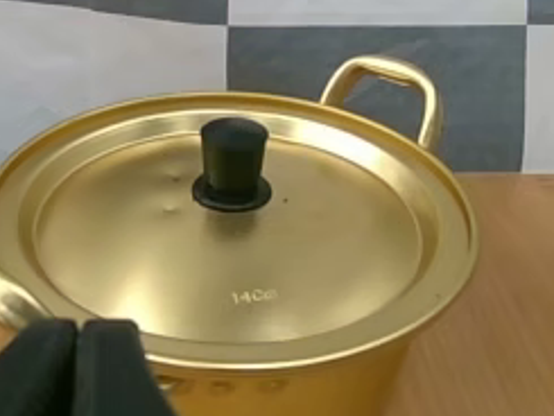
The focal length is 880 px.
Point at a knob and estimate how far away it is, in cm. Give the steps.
Position in the image: (231, 184)
Opposite edges: (231, 118), (231, 211)
Size in the image = 211 − 118 = 93 px
Physical size ≈ 3.1 cm
Depth = focal length × physical size / size in the image = 880 × 3.1 / 93 = 29.3 cm
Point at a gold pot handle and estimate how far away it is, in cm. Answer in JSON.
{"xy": [381, 66], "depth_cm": 36.5}
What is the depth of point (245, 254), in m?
0.277
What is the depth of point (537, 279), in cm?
38.5
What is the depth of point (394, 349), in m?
0.250
